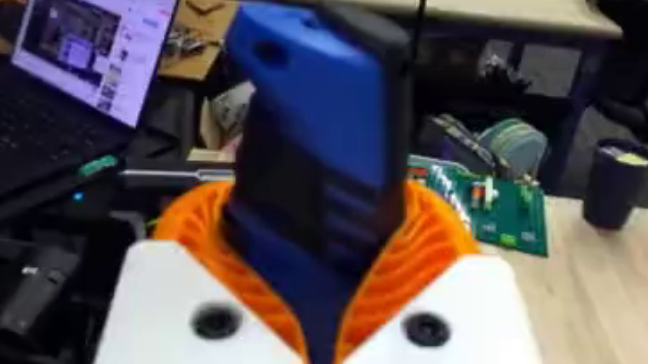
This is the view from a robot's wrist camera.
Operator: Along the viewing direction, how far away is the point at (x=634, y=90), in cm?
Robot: Approximately 233.9 centimeters.
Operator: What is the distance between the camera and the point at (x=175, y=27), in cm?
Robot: Its depth is about 163.8 centimeters.
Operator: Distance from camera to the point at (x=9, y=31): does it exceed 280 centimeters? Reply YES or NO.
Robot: NO
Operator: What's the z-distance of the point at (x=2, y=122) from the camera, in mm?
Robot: Looks like 924 millimeters.
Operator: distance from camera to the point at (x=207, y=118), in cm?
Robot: Around 116.3 centimeters.
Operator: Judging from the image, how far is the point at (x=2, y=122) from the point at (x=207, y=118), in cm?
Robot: Around 35.0 centimeters, point to point.
